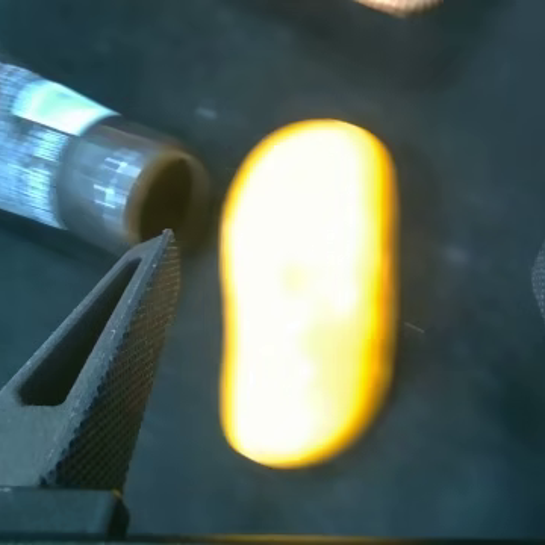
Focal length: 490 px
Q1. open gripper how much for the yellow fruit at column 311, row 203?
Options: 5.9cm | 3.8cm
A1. 5.9cm

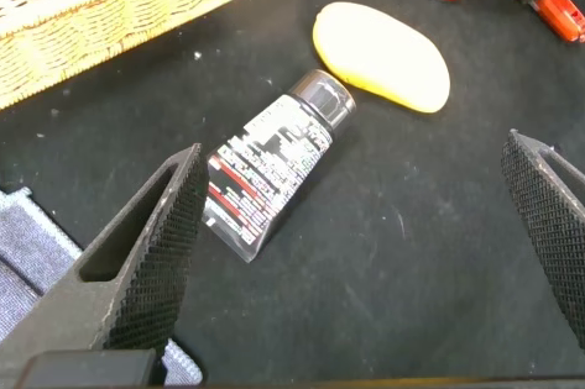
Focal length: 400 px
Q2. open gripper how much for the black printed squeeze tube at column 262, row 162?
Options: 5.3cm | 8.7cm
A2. 5.3cm

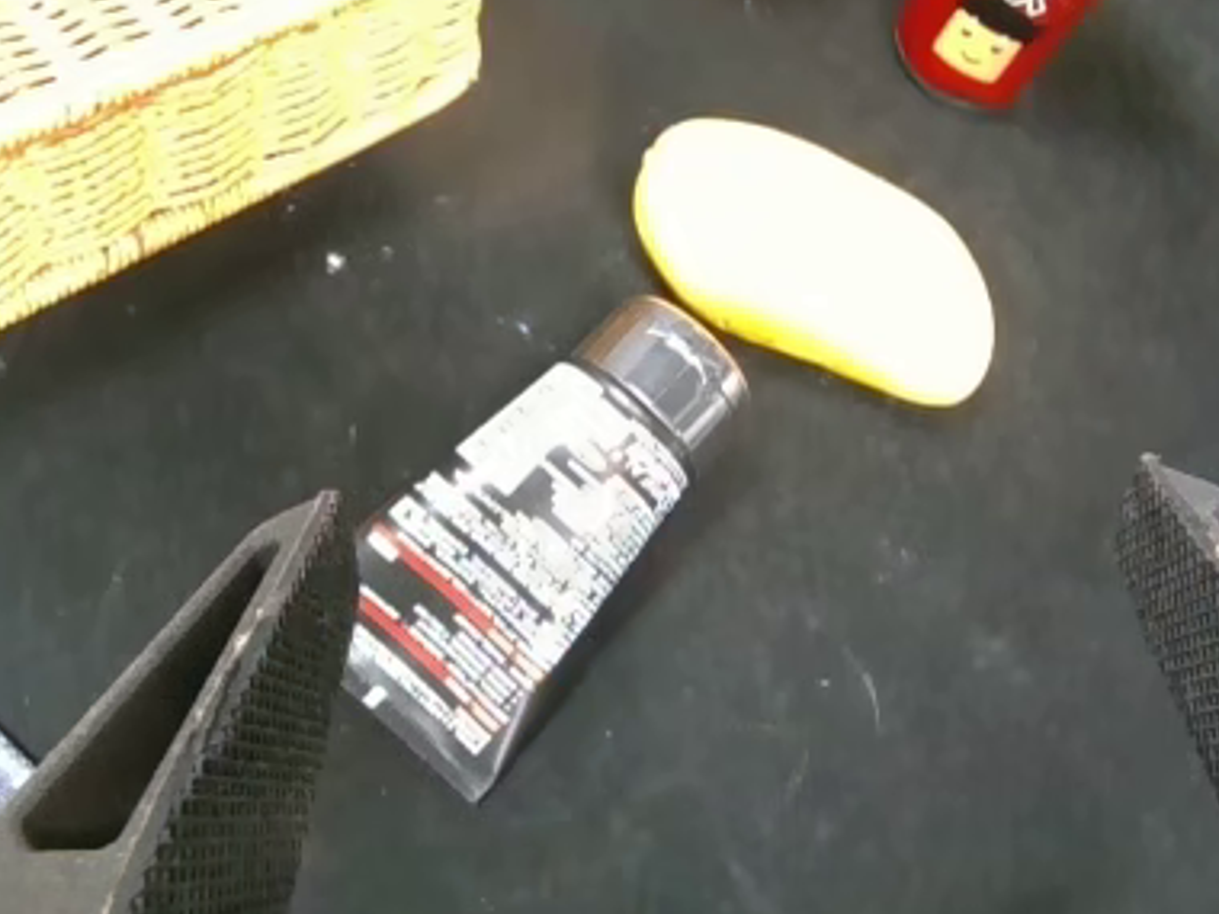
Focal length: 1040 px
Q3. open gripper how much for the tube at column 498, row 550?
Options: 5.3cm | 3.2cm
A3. 5.3cm

